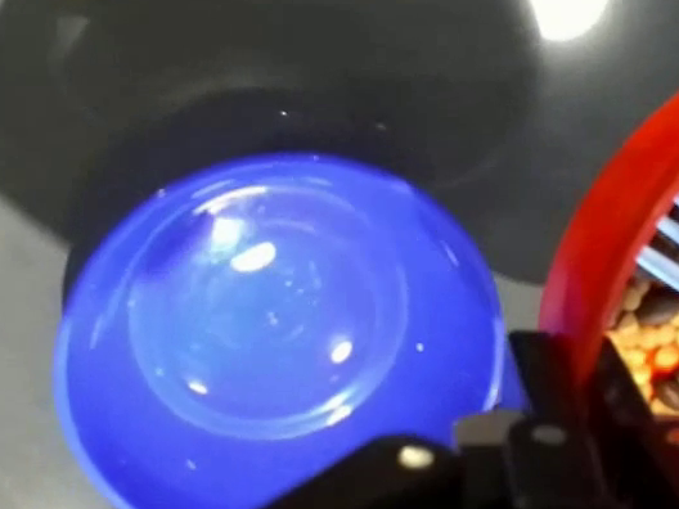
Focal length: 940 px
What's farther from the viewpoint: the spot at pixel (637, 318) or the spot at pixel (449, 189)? The spot at pixel (449, 189) is more distant.
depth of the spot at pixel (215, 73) The spot at pixel (215, 73) sits about 11.9 inches away.
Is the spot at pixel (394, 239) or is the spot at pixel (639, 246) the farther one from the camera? The spot at pixel (394, 239) is more distant.
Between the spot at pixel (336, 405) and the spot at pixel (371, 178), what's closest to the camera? I'd say the spot at pixel (371, 178).
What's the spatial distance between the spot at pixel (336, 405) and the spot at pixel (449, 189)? It's about 3.5 inches.
